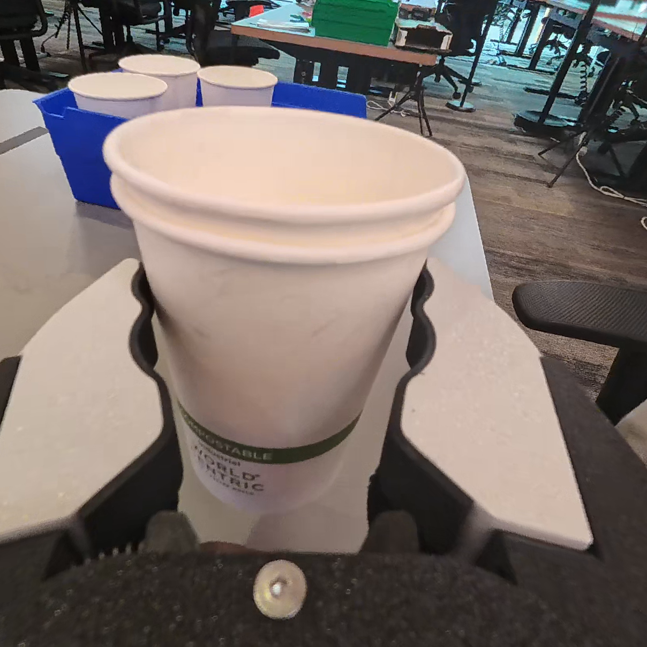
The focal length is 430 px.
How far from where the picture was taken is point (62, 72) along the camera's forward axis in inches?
117.46

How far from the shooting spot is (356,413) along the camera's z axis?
14.0cm

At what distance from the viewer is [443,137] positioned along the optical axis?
3.014m

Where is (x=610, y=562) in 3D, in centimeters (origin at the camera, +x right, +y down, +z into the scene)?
(3.6, 3.0, 6.1)

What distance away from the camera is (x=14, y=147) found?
1.636ft

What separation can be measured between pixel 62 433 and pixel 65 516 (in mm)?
15

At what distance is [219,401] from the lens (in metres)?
0.117

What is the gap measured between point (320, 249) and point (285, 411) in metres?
0.052

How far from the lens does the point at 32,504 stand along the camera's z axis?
0.197ft

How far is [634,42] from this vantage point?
2.498m

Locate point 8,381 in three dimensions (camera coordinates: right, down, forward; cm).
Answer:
(-6.0, 1.0, 7.7)

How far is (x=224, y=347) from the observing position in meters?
0.102

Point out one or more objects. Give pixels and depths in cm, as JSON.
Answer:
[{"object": "blue bin", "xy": [84, 153], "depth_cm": 37.5}, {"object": "nested cups", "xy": [282, 309], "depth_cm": 9.2}]
